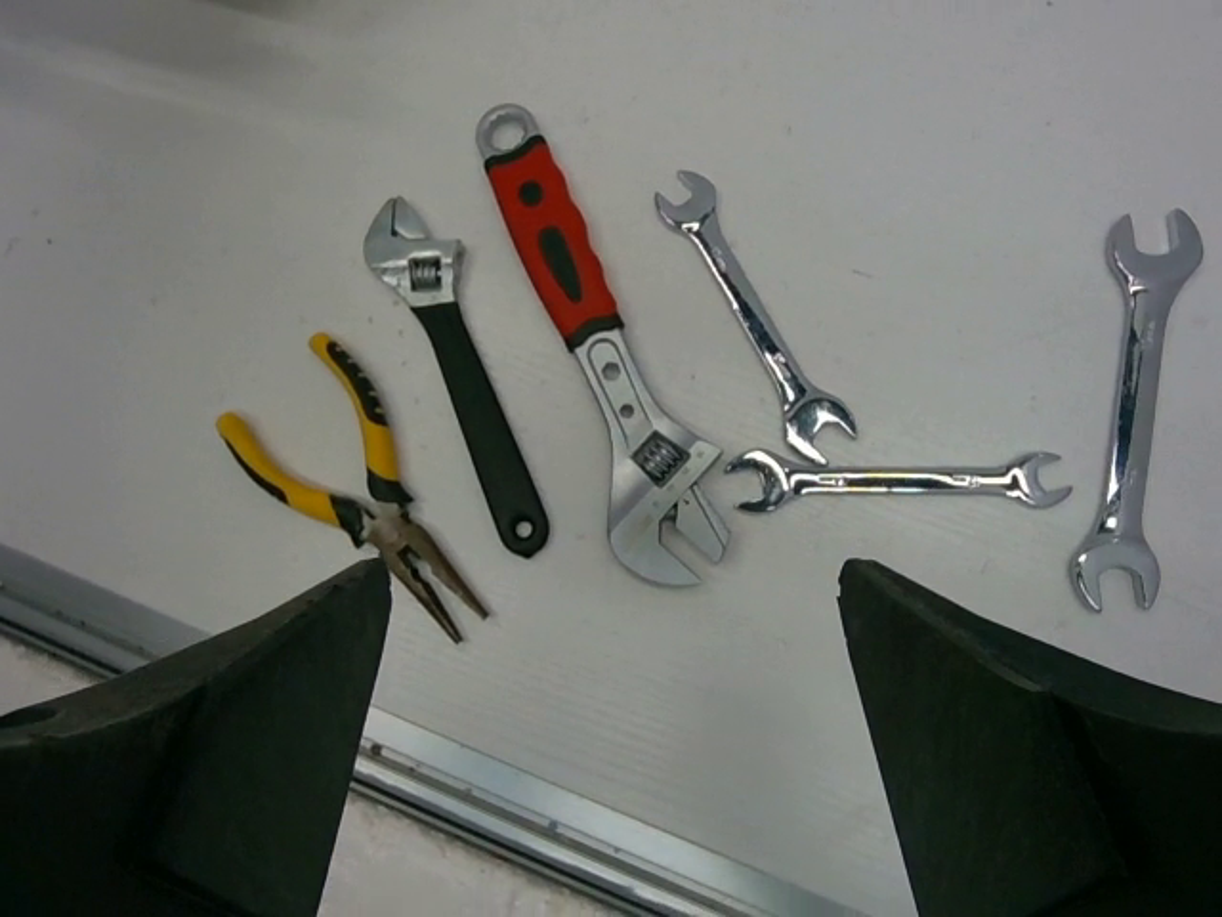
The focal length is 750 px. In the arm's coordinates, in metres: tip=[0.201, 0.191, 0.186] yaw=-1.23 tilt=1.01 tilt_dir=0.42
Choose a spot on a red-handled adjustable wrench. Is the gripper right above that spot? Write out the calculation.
Red-handled adjustable wrench: at (659, 459)
Going straight down, the gripper lands at: (669, 586)
Error right in the image ~ -0.003 m
Error up in the image ~ 0.056 m
Image right, in the arm's axes = (cos(yaw), sin(yaw)) = (cos(-1.23), sin(-1.23)) = (0.334, -0.942)
Image up, in the arm's axes = (-sin(yaw), cos(yaw)) = (0.942, 0.334)
Move = error right * image right + error up * image up = -0.003 * (0.334, -0.942) + 0.056 * (0.942, 0.334) = (0.052, 0.022) m
New position = tip + move = (0.201, 0.191) + (0.052, 0.022) = (0.253, 0.213) m
Length of the move = sqrt(0.052**2 + 0.022**2) = 0.056 m
Lined up (within 0.02 m)? 0.056 >= 0.02, so no
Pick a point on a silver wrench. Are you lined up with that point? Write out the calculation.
Silver wrench: at (808, 409)
Going straight down, the gripper lands at: (669, 586)
Error right in the image ~ 0.065 m
Error up in the image ~ 0.079 m
Image right, in the arm's axes = (cos(yaw), sin(yaw)) = (cos(-1.23), sin(-1.23)) = (0.334, -0.942)
Image up, in the arm's axes = (-sin(yaw), cos(yaw)) = (0.942, 0.334)
Move = error right * image right + error up * image up = 0.065 * (0.334, -0.942) + 0.079 * (0.942, 0.334) = (0.096, -0.035) m
New position = tip + move = (0.201, 0.191) + (0.096, -0.035) = (0.297, 0.156) m
Length of the move = sqrt(0.096**2 + (-0.035)**2) = 0.102 m
Lined up (within 0.02 m)? 0.102 >= 0.02, so no
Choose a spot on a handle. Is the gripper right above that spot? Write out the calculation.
Handle: at (545, 224)
Going straight down, the gripper lands at: (669, 586)
Error right in the image ~ -0.055 m
Error up in the image ~ 0.170 m
Image right, in the arm's axes = (cos(yaw), sin(yaw)) = (cos(-1.23), sin(-1.23)) = (0.334, -0.942)
Image up, in the arm's axes = (-sin(yaw), cos(yaw)) = (0.942, 0.334)
Move = error right * image right + error up * image up = -0.055 * (0.334, -0.942) + 0.170 * (0.942, 0.334) = (0.142, 0.109) m
New position = tip + move = (0.201, 0.191) + (0.142, 0.109) = (0.343, 0.300) m
Length of the move = sqrt(0.142**2 + 0.109**2) = 0.179 m
Lined up (within 0.02 m)? 0.179 >= 0.02, so no
